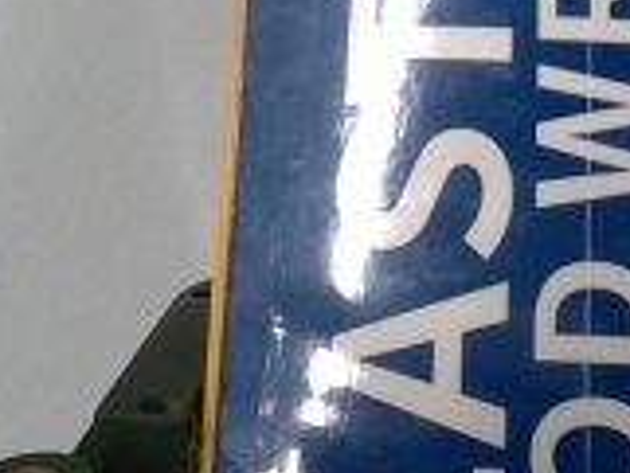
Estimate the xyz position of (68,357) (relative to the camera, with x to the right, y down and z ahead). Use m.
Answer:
(-0.048, 0.024, 0.173)

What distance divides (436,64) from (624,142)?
15mm

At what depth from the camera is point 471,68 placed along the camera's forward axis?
64 millimetres

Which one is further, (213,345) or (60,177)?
(60,177)

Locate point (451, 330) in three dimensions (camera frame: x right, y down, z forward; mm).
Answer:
(10, 7, 61)

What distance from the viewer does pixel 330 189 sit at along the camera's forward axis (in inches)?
2.50

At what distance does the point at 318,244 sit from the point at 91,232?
124 mm

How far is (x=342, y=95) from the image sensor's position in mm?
65

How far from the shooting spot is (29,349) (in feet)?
0.569

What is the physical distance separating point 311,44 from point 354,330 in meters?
0.022

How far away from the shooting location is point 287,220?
0.210 feet

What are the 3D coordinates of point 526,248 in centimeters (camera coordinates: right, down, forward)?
(1.5, 0.1, 6.1)

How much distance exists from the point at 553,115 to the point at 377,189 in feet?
0.046

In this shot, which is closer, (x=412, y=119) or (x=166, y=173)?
(x=412, y=119)

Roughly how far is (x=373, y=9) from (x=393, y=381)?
0.028 m

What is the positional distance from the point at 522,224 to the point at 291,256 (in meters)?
0.017

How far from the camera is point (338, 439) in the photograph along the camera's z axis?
0.201 ft

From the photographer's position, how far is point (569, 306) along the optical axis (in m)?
0.060

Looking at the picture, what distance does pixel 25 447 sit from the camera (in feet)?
0.554

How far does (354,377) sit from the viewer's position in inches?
2.43

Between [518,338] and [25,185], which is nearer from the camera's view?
[518,338]
